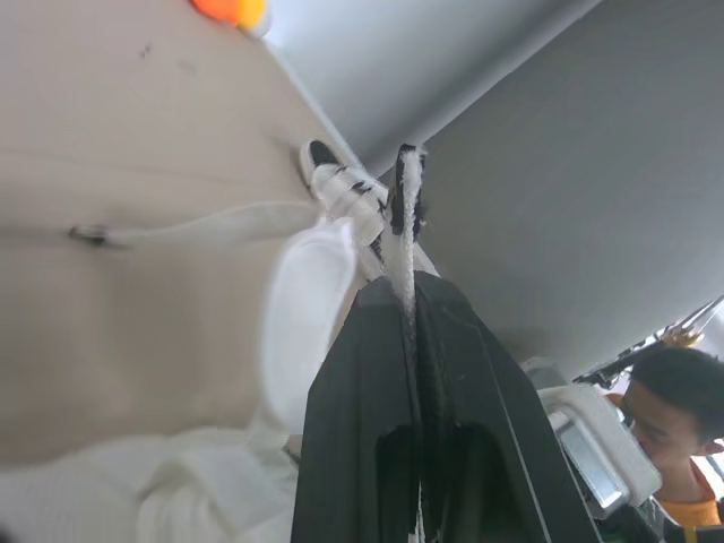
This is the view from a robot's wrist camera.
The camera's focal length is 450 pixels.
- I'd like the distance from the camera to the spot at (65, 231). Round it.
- Roughly 21 centimetres
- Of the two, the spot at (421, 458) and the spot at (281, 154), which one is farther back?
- The spot at (281, 154)
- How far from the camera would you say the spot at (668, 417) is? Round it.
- Roughly 89 centimetres
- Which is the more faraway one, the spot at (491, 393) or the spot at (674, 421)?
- The spot at (674, 421)
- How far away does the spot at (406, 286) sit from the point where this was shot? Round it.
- Roughly 8 centimetres
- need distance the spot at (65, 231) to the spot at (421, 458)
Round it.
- Roughly 22 centimetres
